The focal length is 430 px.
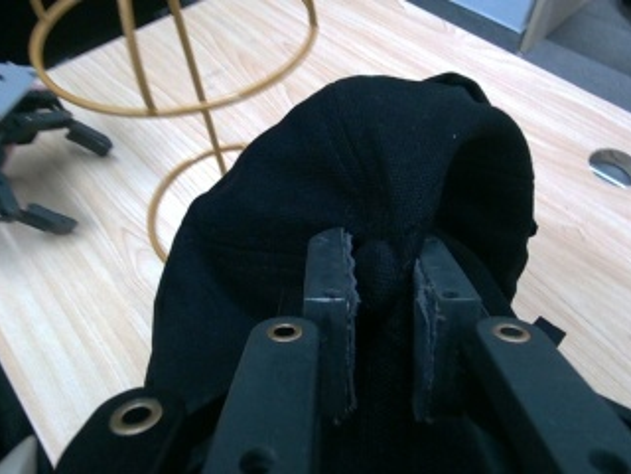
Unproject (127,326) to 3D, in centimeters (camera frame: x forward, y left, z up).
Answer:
(34.1, 14.7, -7.0)

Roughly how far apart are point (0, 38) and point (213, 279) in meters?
1.553

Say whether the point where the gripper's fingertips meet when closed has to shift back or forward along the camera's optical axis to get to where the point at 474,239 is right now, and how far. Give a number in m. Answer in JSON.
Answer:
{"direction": "forward", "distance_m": 0.056}

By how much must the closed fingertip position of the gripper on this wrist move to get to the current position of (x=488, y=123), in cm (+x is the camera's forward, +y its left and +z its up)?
(1.0, -3.6, 3.9)

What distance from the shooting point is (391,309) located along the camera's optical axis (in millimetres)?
93

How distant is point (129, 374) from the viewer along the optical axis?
0.320m

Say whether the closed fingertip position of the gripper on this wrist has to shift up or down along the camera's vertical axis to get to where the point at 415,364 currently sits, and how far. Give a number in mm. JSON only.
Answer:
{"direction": "down", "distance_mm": 20}

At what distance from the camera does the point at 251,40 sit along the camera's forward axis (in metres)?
0.550

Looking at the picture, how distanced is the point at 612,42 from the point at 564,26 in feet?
0.569

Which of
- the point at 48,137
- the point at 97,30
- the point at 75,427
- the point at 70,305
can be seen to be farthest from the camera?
the point at 97,30

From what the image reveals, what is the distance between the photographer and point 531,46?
4.869 ft

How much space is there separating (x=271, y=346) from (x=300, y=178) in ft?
0.227

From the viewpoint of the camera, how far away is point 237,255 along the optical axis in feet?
0.460

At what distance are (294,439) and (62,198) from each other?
1.450 ft

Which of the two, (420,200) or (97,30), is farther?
(97,30)

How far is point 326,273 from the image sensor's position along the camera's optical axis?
86 mm

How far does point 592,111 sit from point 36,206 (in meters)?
0.549

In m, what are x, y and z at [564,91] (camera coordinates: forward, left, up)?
(0.467, -0.281, 0.163)

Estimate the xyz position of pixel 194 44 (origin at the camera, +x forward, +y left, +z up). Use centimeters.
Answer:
(55.1, 15.4, 24.5)

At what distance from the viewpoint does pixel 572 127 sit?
17.19 inches

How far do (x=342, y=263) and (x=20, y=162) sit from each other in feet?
1.562

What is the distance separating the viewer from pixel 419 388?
8.6cm

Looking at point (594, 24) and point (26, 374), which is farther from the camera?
point (594, 24)

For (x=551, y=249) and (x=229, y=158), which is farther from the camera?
(x=229, y=158)

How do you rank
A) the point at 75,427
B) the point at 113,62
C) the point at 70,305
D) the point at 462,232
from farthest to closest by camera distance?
the point at 113,62 → the point at 70,305 → the point at 75,427 → the point at 462,232

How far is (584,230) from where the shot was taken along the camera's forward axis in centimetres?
36.6

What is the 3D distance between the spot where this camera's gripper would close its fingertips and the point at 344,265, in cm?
2.4
